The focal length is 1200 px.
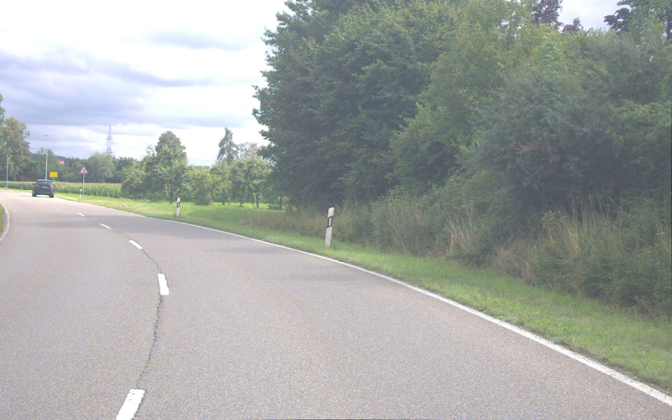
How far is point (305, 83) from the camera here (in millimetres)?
41490

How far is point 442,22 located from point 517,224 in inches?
588

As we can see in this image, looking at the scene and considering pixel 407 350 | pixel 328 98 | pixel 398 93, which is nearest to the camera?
pixel 407 350

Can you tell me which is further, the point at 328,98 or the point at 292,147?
the point at 292,147

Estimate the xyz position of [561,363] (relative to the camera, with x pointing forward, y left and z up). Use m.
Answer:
(10.64, -2.02, -1.39)

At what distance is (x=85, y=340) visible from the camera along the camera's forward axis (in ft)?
40.5

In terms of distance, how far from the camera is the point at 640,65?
19251 mm

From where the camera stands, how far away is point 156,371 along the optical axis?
10.3 metres

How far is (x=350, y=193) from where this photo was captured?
40065 millimetres

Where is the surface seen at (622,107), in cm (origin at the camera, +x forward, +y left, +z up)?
(1897, -456, 155)

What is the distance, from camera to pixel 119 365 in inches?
418

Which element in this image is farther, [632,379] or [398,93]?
[398,93]

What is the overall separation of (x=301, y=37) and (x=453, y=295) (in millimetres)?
30909

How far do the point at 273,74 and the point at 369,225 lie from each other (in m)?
24.4

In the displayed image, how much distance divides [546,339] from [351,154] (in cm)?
2682

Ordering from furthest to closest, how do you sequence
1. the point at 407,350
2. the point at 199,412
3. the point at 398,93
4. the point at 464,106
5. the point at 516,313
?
the point at 398,93
the point at 464,106
the point at 516,313
the point at 407,350
the point at 199,412

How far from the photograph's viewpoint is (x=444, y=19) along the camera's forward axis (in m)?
36.3

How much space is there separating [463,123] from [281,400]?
21.2 meters

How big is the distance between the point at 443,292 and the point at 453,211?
8.62 meters

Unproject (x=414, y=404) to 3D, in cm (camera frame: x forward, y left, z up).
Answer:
(871, -59, -143)

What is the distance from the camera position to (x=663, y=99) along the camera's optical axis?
762 inches

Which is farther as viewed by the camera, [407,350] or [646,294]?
[646,294]

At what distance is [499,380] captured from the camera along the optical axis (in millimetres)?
9681
